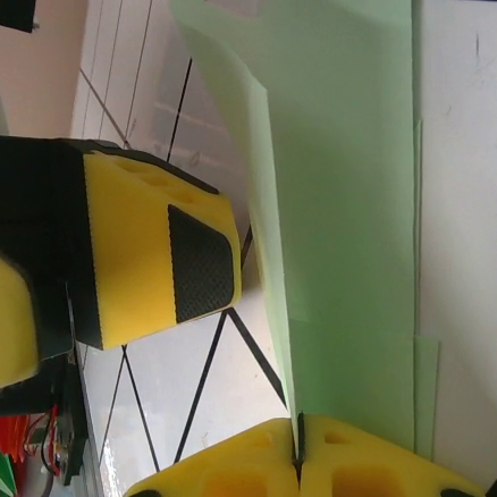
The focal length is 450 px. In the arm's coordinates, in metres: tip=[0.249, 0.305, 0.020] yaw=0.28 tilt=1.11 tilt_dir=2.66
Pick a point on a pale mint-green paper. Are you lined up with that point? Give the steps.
Pale mint-green paper: at (309, 78)
Where the gripper would land if it went straight down: (345, 436)
Error right in the image ≈ -0.003 m
Error up in the image ≈ 0.090 m
Image right, in the arm's axes = (cos(yaw), sin(yaw)) = (cos(0.28), sin(0.28)) = (0.961, 0.276)
Image up, in the arm's axes = (-sin(yaw), cos(yaw)) = (-0.276, 0.961)
Move = error right · image right + error up · image up = -0.003 · (0.961, 0.276) + 0.090 · (-0.276, 0.961) = (-0.028, 0.086) m
Goal = tip + move = (0.249, 0.305) + (-0.028, 0.086) = (0.221, 0.391) m
Distance to move = √((-0.028)² + 0.086²) = 0.090 m
Lined up (within 0.02 m)? 0.090 ≥ 0.02, so no
